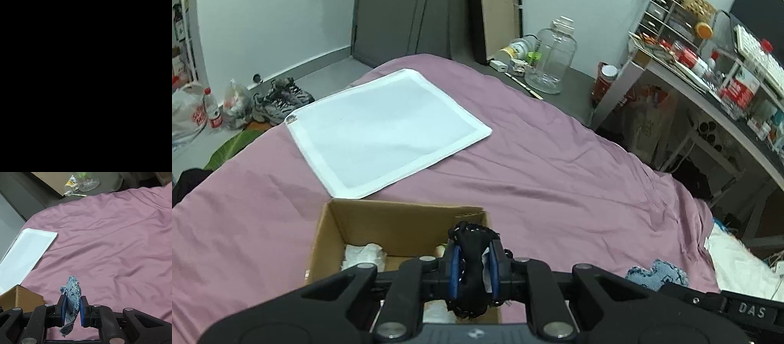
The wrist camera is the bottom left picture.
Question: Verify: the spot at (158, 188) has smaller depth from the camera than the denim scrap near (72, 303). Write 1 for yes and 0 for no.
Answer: 0

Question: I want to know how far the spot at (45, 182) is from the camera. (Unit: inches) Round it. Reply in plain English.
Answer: Relative to the camera, the spot at (45, 182) sits at a depth of 29in.

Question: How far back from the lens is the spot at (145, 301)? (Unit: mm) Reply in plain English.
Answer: The z-distance from the camera to the spot at (145, 301) is 250mm.

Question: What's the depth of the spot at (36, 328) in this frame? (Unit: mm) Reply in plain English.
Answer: From where the picture was taken, the spot at (36, 328) is about 64mm away.

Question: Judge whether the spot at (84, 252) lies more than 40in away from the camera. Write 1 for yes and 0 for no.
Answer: 0

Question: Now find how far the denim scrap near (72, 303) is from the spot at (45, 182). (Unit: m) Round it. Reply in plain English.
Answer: Between the spot at (45, 182) and the denim scrap near (72, 303), the distance is 0.80m.

